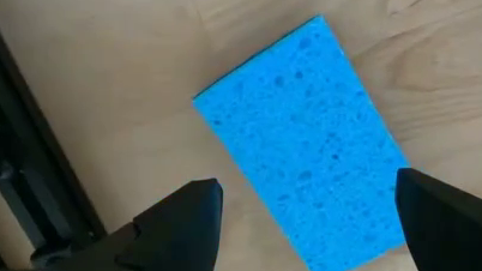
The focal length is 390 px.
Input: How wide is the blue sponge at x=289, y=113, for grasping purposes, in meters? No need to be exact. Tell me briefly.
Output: The blue sponge at x=289, y=113 has a width of 0.06 m.
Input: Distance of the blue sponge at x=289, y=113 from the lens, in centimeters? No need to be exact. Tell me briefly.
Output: From the viewpoint of this photo, the blue sponge at x=289, y=113 is 16 cm away.
